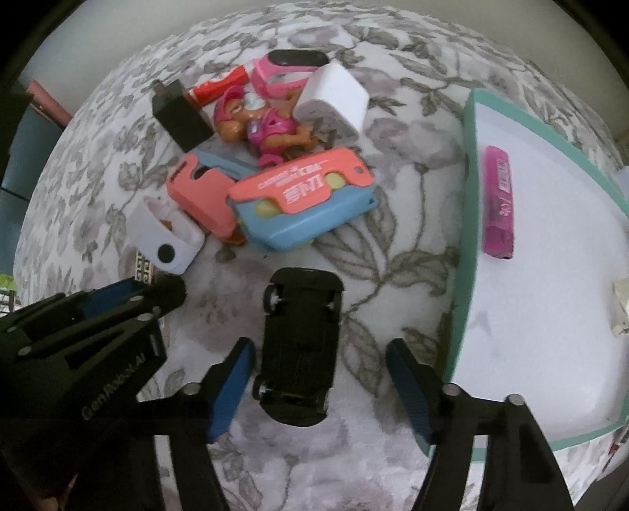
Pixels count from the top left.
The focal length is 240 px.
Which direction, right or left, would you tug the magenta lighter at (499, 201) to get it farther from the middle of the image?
Right
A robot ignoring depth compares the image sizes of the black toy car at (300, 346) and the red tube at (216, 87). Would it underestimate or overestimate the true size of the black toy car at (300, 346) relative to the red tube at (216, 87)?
Overestimate
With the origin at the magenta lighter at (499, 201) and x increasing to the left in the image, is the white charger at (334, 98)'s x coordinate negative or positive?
Positive
